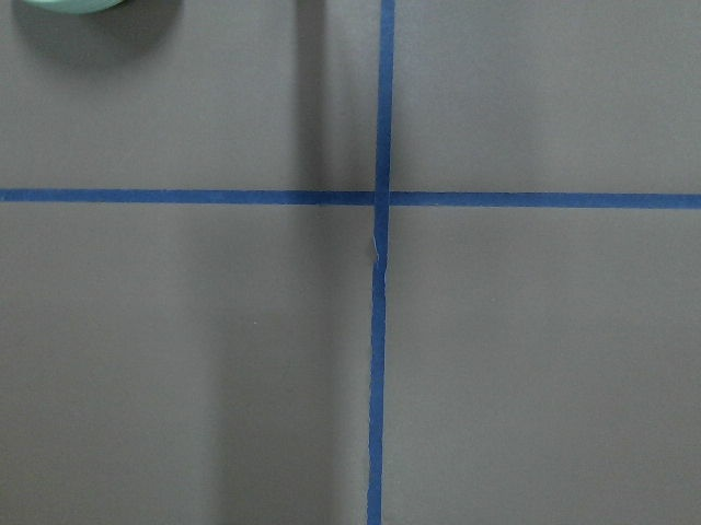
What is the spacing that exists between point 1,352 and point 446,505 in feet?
1.155

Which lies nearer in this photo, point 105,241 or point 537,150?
point 537,150

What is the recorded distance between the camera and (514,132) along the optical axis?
1.172 ft

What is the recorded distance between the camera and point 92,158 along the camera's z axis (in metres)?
0.381

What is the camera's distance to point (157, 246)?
0.377m

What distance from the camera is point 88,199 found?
381 millimetres

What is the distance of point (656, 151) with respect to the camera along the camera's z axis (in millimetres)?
350

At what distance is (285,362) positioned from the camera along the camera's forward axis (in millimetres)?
369

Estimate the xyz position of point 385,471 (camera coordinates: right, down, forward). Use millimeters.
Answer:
(25, 152, 363)

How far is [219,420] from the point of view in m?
0.372

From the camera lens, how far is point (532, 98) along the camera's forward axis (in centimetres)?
35.6

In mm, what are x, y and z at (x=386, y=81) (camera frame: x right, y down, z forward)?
(25, -129, 364)

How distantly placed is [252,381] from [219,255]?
0.096 metres

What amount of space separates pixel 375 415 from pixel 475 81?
25.0 centimetres

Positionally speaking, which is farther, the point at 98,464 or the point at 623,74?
the point at 98,464

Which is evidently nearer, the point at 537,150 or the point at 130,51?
the point at 537,150

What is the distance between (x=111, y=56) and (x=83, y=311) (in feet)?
0.635

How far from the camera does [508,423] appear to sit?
1.170 feet

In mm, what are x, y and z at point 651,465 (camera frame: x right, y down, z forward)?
(208, 142, 349)

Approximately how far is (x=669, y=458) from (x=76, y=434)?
42.9 centimetres
